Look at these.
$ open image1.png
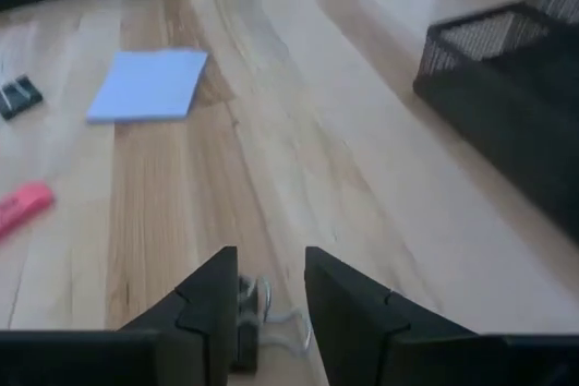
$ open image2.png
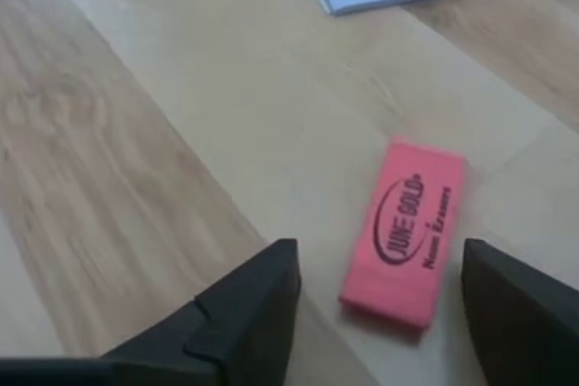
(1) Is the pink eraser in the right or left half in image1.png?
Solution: left
